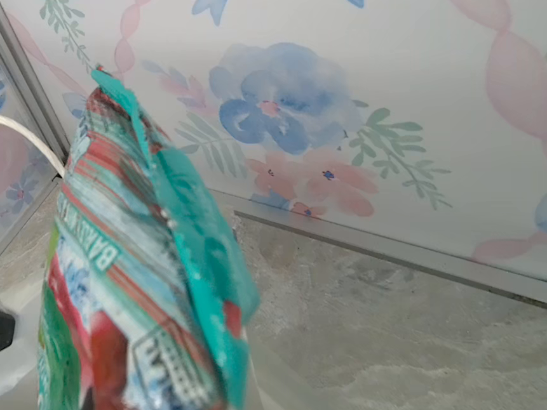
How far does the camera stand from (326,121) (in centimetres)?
48.4

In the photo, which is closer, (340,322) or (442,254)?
(340,322)

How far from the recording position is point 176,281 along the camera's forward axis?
78mm

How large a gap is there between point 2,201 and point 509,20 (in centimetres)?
65.0

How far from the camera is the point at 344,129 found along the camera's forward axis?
484mm

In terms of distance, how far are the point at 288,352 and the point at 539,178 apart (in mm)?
256

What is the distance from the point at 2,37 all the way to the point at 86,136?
0.577 metres

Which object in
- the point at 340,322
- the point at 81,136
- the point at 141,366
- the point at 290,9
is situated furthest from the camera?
the point at 340,322

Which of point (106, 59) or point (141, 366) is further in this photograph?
point (106, 59)

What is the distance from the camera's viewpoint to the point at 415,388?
458mm

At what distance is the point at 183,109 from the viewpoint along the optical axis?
1.763 feet

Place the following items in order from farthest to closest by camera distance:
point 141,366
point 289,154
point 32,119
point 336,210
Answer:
1. point 32,119
2. point 336,210
3. point 289,154
4. point 141,366

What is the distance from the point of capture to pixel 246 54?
0.452m

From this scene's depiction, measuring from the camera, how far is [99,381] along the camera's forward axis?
70 mm

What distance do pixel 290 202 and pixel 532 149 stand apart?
0.775ft

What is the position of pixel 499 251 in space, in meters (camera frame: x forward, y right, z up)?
(0.533, 0.203, -0.038)

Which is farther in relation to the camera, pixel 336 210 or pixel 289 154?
pixel 336 210

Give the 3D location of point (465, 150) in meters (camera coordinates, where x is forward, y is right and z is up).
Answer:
(0.461, 0.155, 0.048)

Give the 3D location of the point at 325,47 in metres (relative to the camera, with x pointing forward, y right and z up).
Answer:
(0.424, 0.042, 0.136)

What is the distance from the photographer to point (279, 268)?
53.1 cm

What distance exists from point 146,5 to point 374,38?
0.228m

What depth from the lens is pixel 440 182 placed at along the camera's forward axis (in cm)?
49.6

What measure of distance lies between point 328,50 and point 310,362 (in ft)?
0.916
